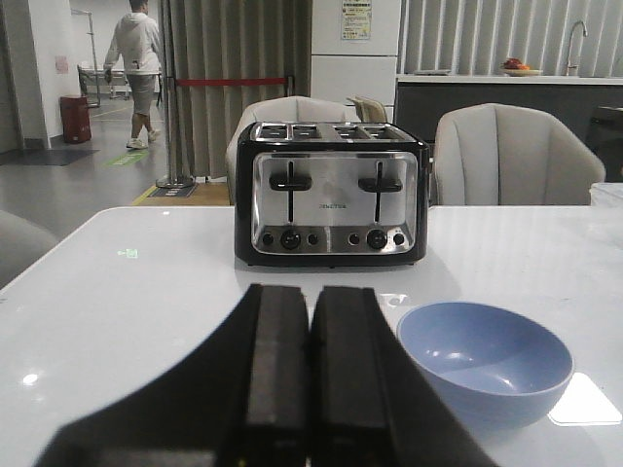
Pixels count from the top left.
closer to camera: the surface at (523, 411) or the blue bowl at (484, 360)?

The surface at (523, 411).

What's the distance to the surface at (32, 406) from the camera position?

Roughly 39.0 cm.

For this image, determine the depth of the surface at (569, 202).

Roughly 133.7 cm.

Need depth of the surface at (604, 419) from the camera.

Roughly 38.4 cm.

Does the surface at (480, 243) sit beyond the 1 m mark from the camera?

No.

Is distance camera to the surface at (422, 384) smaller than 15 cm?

Yes.

